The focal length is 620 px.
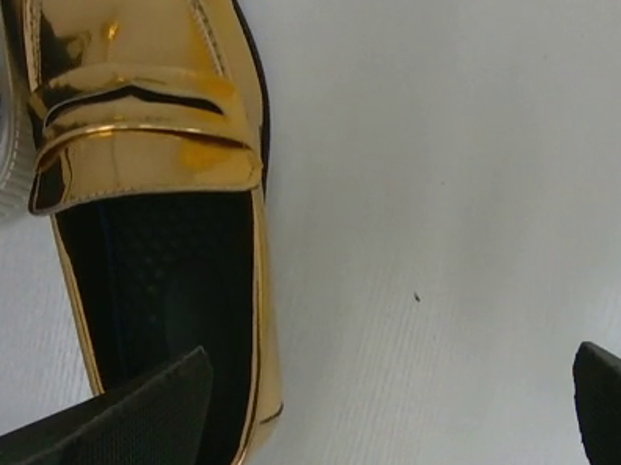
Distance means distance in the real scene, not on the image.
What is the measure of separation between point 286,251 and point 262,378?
10.1 centimetres

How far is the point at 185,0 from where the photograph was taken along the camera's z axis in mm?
262

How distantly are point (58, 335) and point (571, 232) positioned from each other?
10.82 inches

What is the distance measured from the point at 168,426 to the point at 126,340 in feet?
0.361

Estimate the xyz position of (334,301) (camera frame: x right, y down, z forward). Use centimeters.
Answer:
(1.3, 3.6, 32.2)

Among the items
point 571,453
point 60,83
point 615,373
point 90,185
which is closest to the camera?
point 615,373

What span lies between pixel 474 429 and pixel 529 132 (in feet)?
0.560

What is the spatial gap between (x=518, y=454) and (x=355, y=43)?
24.7 centimetres

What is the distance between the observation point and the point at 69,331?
0.309 metres

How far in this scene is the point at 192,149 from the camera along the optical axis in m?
0.233

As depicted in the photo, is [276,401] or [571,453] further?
[571,453]

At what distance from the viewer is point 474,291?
1.086ft

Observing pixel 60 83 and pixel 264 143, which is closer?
pixel 60 83

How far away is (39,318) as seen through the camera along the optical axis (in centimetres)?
30.7

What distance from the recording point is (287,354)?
0.321 m

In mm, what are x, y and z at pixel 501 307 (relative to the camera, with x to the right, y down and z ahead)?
(107, 42, 333)

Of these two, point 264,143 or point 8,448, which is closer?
point 8,448

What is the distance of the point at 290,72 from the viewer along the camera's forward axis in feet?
1.037

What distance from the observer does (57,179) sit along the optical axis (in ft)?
0.738

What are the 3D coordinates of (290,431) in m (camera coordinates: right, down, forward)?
(-0.010, 0.106, 0.323)

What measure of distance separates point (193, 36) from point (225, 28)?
19 mm

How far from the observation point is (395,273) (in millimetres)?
326

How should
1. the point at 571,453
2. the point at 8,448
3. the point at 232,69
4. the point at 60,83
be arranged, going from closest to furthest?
the point at 8,448 < the point at 60,83 < the point at 232,69 < the point at 571,453
